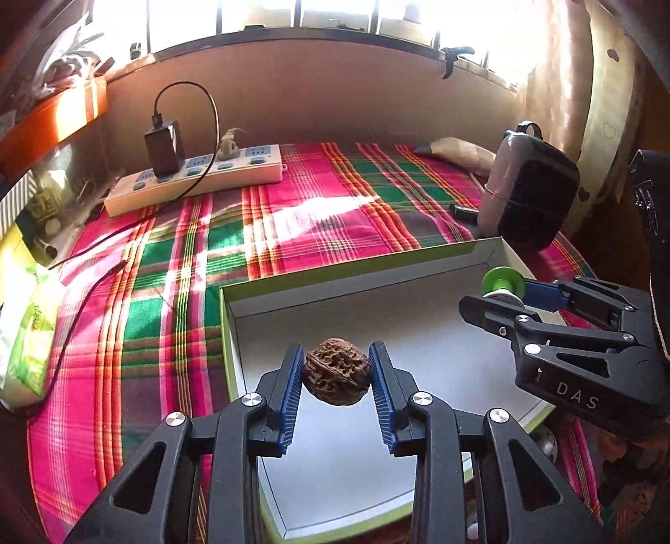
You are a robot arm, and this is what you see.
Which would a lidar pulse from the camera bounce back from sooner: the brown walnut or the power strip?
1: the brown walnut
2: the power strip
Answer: 1: the brown walnut
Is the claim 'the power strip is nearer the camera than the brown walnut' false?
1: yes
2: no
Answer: 1: yes
